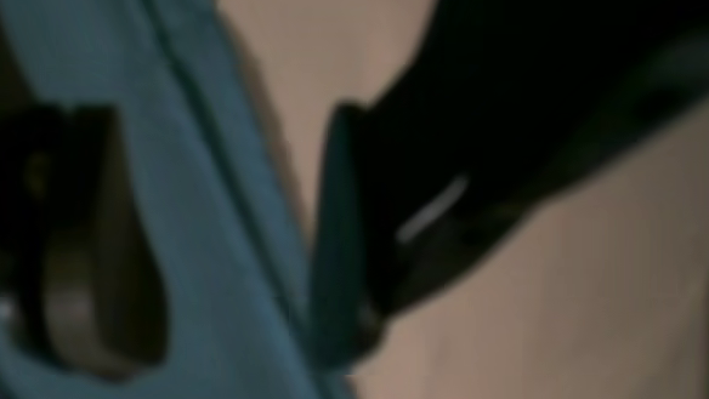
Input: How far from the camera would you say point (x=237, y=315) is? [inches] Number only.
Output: 12.6
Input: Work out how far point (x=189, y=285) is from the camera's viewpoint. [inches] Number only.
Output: 11.9
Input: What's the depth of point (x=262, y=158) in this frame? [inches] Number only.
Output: 12.5
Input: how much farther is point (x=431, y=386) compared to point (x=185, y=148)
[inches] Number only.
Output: 4.5
